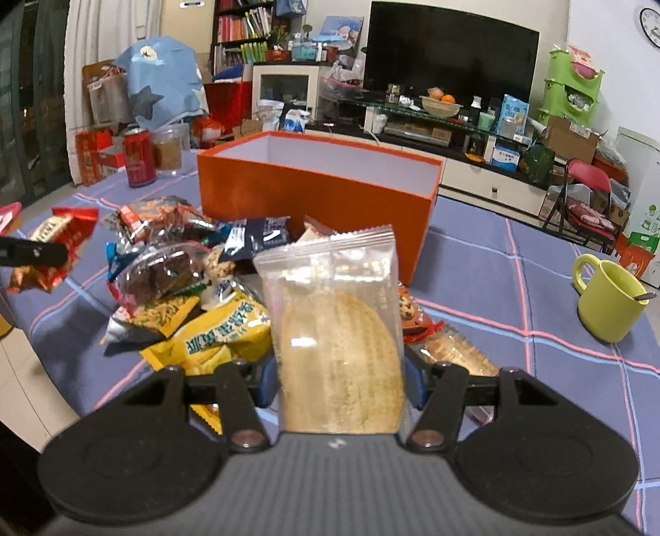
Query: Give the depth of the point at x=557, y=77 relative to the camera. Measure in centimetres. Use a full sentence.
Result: The point at x=557, y=77 lies at roughly 117.0 centimetres from the camera.
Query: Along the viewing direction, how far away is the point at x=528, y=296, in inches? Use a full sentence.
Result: The point at x=528, y=296 sits 13.1 inches from the camera.
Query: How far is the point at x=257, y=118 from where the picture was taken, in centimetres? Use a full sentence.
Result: The range from the camera to the point at x=257, y=118 is 171.7 centimetres.
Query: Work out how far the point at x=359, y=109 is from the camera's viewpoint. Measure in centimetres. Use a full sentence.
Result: In this image, the depth of the point at x=359, y=109 is roughly 167.0 centimetres.
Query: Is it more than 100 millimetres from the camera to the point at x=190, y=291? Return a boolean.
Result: True
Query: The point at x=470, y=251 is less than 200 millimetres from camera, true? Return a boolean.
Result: False
